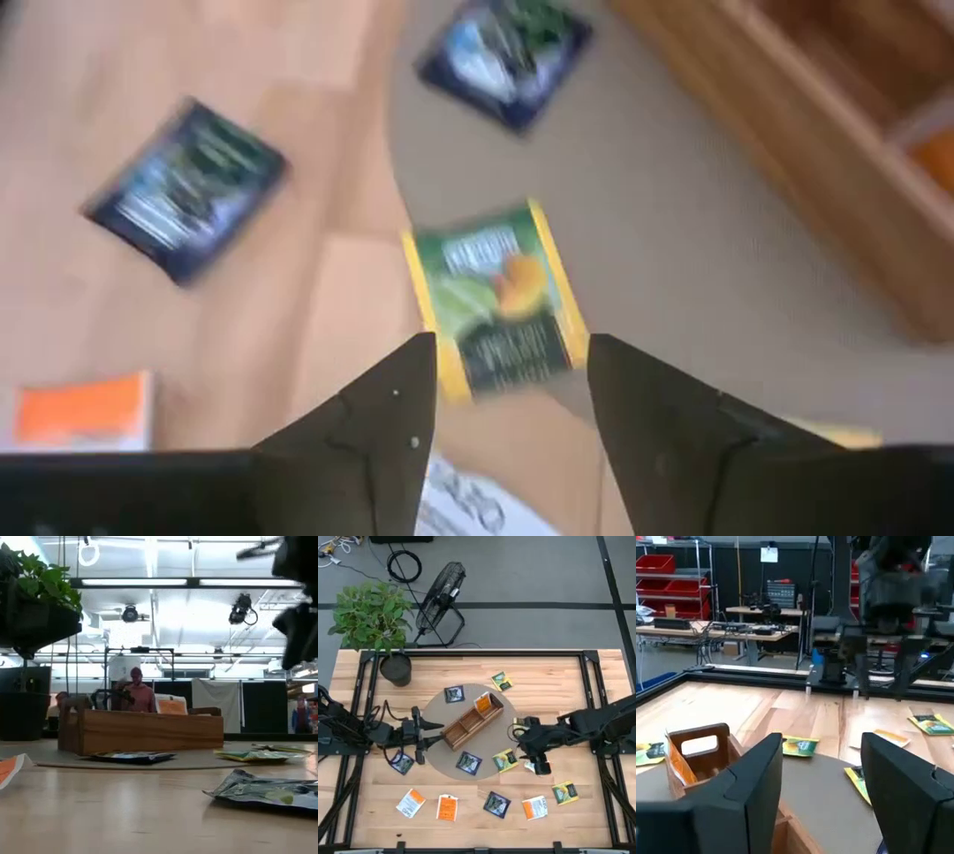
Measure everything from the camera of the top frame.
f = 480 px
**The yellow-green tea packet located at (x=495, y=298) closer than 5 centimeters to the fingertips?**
No.

